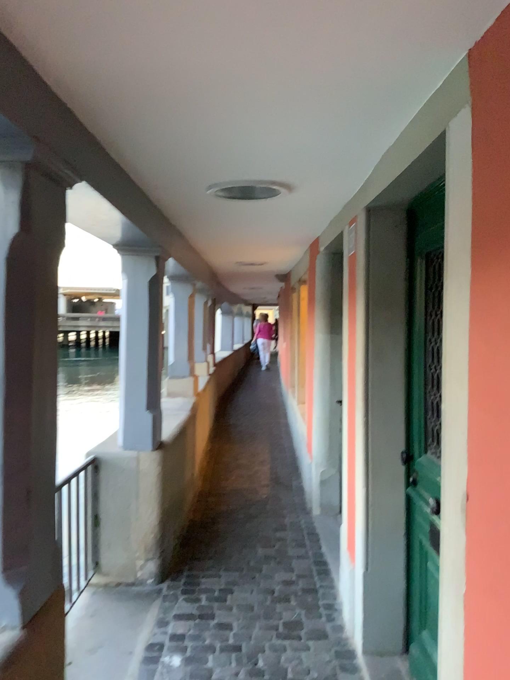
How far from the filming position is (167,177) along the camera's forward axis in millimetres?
2389

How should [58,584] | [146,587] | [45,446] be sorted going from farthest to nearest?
[146,587]
[58,584]
[45,446]

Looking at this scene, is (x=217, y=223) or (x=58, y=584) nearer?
(x=58, y=584)

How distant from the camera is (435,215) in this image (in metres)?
2.19

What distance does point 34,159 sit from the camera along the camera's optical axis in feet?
4.41

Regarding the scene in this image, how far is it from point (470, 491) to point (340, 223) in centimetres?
258

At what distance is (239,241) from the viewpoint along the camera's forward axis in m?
4.48

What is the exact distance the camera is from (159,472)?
3314 mm

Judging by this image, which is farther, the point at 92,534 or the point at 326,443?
the point at 326,443

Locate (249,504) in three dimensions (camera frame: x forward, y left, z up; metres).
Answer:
(4.24, 0.03, -1.28)

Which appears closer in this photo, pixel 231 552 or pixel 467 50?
pixel 467 50

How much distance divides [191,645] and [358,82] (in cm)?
238

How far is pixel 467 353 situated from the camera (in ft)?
3.64

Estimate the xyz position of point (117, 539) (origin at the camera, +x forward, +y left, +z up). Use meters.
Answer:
(3.19, 0.77, -1.16)

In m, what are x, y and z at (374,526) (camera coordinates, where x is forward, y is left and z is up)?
(2.44, -0.52, -0.83)

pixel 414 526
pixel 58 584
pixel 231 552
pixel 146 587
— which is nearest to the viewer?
pixel 58 584

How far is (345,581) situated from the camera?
3111 millimetres

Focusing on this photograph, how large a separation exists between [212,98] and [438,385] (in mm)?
1340

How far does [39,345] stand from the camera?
1.40m

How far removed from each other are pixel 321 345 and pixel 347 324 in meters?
0.35

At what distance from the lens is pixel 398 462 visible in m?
2.41

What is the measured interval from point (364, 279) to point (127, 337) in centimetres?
142

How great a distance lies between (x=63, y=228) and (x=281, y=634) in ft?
7.34
